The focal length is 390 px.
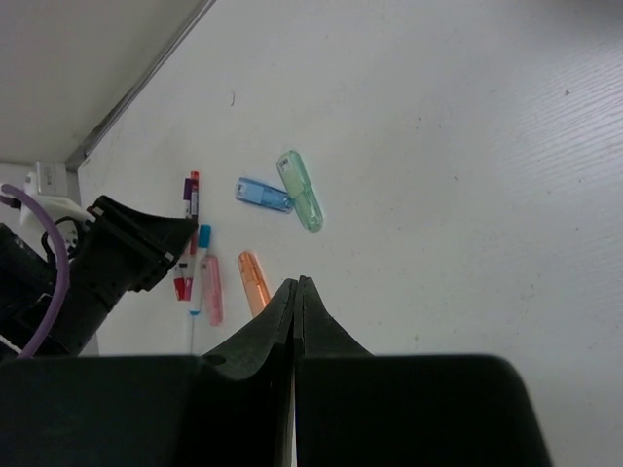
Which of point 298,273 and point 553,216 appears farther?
point 298,273

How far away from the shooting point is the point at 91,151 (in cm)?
75.5

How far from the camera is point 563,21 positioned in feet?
0.811

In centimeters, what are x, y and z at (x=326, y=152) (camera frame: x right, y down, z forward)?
(1.3, -8.1, 37.2)

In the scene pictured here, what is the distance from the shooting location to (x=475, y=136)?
0.282 meters

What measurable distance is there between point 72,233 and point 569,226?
407 millimetres

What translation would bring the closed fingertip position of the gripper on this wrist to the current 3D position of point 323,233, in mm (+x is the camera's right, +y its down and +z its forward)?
(15, -21, 224)

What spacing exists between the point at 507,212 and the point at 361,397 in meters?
0.273

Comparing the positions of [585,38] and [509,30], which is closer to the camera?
[585,38]

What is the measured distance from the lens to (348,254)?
1.163 ft

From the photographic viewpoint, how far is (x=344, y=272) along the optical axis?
1.174 ft

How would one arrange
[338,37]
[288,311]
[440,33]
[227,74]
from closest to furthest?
[288,311], [440,33], [338,37], [227,74]

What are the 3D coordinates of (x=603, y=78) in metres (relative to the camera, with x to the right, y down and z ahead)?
(0.178, -0.097, 0.234)

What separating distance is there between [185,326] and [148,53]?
0.431 metres

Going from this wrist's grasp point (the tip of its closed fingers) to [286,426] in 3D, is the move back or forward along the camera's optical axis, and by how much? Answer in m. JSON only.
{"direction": "back", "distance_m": 0.094}

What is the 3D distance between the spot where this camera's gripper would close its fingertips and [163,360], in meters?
0.116

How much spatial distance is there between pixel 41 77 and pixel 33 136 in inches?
6.91

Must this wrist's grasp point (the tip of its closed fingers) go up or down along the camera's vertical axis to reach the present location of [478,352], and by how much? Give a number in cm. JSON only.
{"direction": "down", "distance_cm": 6.6}

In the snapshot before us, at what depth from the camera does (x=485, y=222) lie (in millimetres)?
278

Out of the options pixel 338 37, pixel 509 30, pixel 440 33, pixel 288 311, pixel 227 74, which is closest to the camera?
pixel 288 311

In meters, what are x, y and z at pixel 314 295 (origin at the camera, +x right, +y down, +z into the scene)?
(0.000, 0.019, 0.122)

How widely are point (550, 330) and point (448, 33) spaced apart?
0.230 m

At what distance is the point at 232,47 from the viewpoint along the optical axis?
1.544 ft

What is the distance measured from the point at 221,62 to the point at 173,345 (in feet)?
1.279

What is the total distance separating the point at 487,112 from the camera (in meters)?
0.277

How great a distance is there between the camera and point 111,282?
356 millimetres

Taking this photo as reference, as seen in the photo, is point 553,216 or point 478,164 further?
point 478,164
